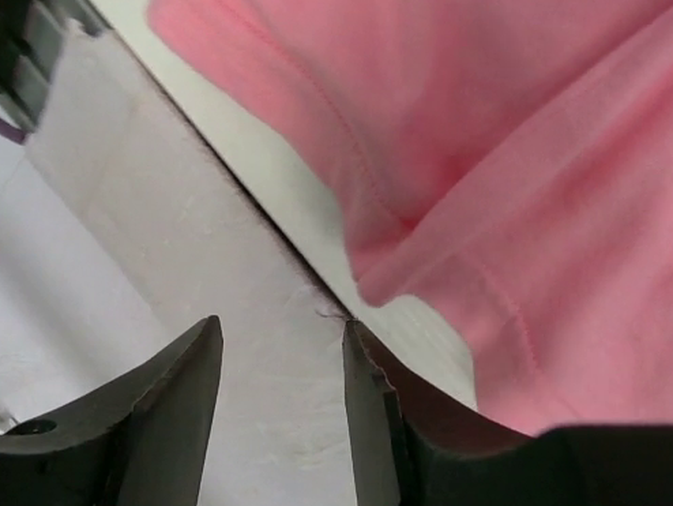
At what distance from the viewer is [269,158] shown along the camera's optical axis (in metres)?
0.175

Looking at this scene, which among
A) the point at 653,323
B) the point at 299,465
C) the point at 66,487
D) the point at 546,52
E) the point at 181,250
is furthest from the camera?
the point at 299,465

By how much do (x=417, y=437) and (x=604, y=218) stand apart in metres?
0.082

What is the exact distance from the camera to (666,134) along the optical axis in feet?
0.376

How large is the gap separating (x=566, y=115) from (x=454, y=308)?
0.226ft

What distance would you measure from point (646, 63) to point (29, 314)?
0.392m

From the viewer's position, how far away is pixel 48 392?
42.2cm

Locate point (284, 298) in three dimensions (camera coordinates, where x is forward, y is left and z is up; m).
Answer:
(0.200, 0.020, -0.017)

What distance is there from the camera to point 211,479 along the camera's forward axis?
0.330m

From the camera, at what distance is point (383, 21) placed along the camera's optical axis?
0.128 m

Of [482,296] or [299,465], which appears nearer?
[482,296]

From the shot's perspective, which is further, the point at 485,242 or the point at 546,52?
the point at 485,242

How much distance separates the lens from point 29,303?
0.359m

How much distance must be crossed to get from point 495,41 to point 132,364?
0.278m

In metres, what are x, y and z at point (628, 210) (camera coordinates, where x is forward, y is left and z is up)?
(0.122, -0.065, 0.009)

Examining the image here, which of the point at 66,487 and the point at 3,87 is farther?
the point at 3,87

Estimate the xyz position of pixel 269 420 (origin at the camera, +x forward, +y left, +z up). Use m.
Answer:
(0.253, 0.033, -0.081)

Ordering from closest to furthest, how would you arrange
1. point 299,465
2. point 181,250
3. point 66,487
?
point 66,487, point 181,250, point 299,465

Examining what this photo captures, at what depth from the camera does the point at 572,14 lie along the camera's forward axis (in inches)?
4.41

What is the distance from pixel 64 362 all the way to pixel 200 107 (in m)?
0.279

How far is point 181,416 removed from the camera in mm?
99

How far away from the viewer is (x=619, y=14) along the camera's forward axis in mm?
109
